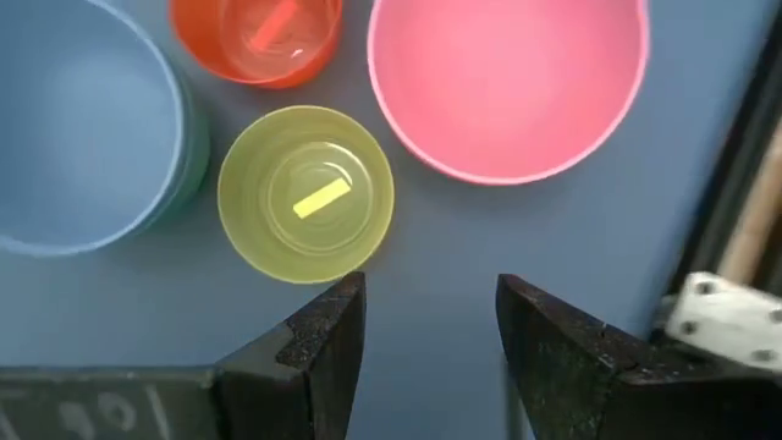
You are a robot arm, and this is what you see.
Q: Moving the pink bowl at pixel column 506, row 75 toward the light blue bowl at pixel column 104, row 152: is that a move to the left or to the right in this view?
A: left
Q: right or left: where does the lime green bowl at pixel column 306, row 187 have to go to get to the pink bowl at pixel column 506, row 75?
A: right
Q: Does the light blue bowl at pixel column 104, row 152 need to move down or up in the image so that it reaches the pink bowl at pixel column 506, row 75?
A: up
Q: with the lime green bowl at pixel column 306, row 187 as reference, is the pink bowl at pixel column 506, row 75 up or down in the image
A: up
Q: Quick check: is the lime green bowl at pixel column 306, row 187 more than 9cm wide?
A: yep
